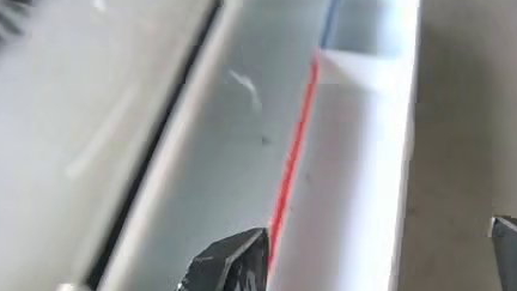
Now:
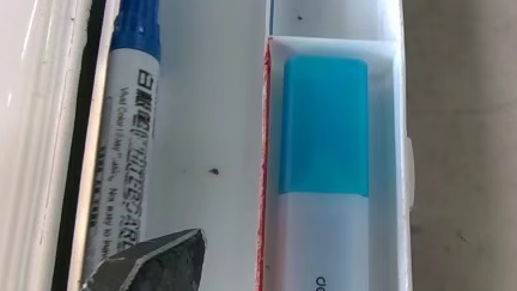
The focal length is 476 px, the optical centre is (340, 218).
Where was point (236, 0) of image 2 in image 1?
[296, 37]
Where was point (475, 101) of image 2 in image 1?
[464, 122]
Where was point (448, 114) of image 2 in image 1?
[442, 127]
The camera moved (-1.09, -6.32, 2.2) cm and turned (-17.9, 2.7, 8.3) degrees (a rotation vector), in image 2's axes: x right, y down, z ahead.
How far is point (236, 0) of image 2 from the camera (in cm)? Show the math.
Match in image 1: (296, 37)
Lens distortion: small
Without the rotation = (296, 37) rotated by (17.9, -2.7, -8.3) degrees = (219, -153)
Disparity in y = -153 - 0 = -153 px
Pixels from centre = -153 - 218 = -371 px
Depth = (focal length · move down - pixels from centre · move ahead) / disparity = (476 · (-6.32) - (-371) · 2.2) / (-153) = (-3008.32 - (-816.2)) / (-153) = -2192.12 / (-153) = 14.3 cm
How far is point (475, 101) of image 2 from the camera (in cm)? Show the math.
Match in image 1: (464, 122)
Lens distortion: small
Without the rotation = (464, 122) rotated by (17.9, -2.7, -8.3) degrees = (426, -65)
Disparity in y = -65 - 101 = -166 px
Pixels from centre = -65 - 218 = -283 px
Depth = (focal length · move down - pixels from centre · move ahead) / disparity = (476 · (-6.32) - (-283) · 2.2) / (-166) = (-3008.32 - (-622.6)) / (-166) = -2385.72 / (-166) = 14.4 cm
